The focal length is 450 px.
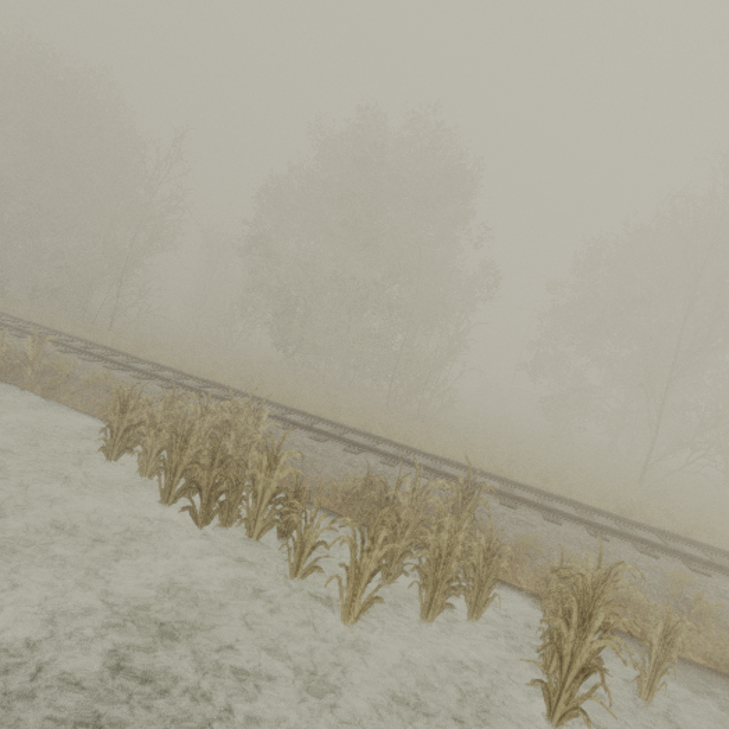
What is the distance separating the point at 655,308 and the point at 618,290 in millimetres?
4682

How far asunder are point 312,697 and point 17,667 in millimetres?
2787

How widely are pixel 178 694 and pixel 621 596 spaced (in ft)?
24.4

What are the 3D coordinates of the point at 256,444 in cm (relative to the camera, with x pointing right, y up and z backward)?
(-231, -173, -962)

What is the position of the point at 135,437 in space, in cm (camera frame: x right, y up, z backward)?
(-464, -150, -914)

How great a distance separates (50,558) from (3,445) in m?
4.23

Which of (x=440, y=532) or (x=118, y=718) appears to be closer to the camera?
(x=118, y=718)

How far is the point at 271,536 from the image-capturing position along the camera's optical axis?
7868mm

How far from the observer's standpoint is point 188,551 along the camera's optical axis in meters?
6.75

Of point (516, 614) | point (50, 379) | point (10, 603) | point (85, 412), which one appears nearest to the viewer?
point (10, 603)

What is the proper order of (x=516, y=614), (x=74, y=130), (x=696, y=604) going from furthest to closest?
(x=74, y=130), (x=696, y=604), (x=516, y=614)

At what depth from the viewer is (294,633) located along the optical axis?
553 centimetres

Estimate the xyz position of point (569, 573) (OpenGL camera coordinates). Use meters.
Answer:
(2.80, -2.86, -5.93)

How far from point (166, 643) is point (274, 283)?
24.1 meters

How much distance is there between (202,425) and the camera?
9778 mm

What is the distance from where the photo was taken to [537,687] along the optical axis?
5580mm

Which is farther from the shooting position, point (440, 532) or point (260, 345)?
point (260, 345)

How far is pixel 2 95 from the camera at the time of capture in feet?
98.3

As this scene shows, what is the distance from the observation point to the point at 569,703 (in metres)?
4.68

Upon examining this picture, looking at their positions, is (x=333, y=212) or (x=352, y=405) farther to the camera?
(x=333, y=212)

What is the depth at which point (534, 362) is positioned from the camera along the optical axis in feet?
101

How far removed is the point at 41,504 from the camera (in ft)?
23.0

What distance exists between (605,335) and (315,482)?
2233 cm
